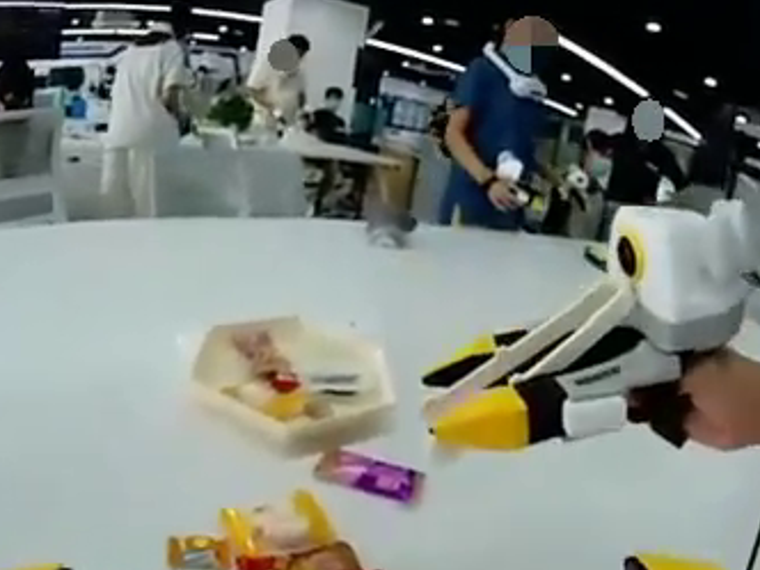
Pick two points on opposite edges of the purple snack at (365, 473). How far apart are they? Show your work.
Actual span ≈ 8.6 cm
Edges: (319, 460), (418, 489)
Span in pixels = √((418 - 319)² + (489 - 460)²) = 103 px
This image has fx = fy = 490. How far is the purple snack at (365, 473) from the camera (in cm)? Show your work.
Distance from the camera = focal length · actual span / span in pixels = 490 · 8.6 / 103 = 40.9 cm
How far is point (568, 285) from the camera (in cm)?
108.4
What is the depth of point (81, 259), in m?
0.74
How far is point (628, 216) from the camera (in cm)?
21.8
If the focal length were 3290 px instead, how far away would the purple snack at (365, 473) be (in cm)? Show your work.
Distance from the camera = focal length · actual span / span in pixels = 3290 · 8.6 / 103 = 274.7 cm
